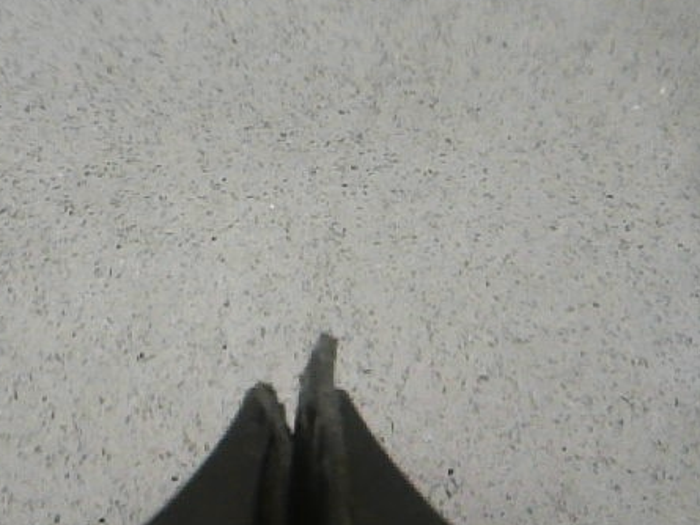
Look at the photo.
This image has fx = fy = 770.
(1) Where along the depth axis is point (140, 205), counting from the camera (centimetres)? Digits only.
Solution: 34.3
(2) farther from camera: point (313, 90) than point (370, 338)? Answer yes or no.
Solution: yes
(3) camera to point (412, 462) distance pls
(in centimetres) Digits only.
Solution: 29.3
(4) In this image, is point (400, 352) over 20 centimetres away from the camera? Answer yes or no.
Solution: yes
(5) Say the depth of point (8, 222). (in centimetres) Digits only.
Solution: 33.3
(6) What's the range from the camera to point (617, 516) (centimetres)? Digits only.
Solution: 29.0
